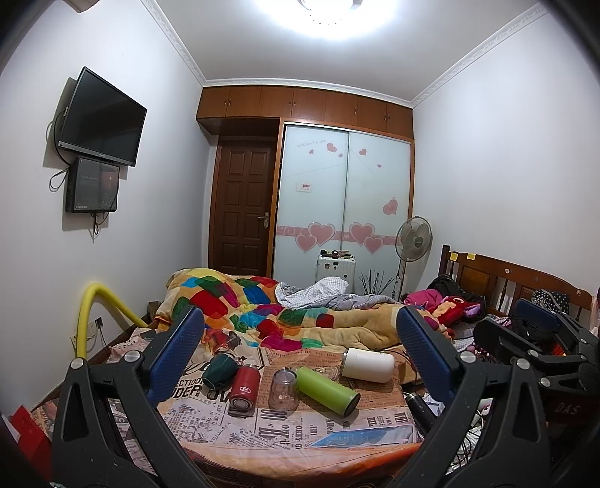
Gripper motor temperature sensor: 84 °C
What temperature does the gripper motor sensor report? 84 °C
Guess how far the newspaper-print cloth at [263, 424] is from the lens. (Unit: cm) 37.0 cm
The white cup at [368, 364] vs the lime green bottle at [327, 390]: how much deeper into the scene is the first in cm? 7.5 cm
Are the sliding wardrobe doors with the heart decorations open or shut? Shut
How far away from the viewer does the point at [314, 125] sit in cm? 227.3 cm
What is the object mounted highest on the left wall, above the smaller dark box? A flat-screen television
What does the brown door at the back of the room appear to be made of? Wood
